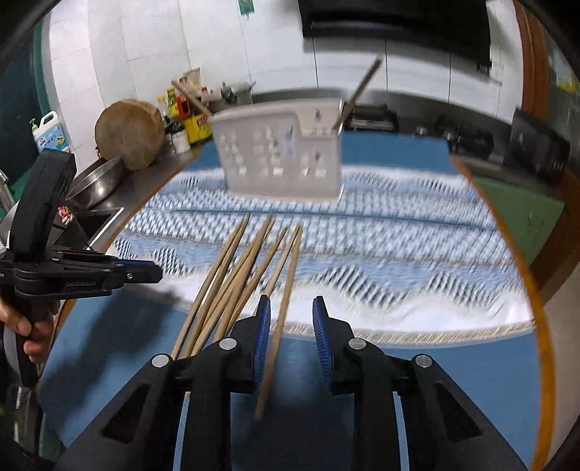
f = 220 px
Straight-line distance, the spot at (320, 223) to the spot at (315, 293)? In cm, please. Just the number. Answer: 11.0
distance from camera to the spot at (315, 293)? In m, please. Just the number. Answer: 0.226
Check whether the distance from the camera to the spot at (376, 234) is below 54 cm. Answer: Yes.
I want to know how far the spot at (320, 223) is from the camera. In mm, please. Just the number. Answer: 300
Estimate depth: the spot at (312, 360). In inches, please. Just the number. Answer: 7.0
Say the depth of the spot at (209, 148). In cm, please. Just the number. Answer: 58.6
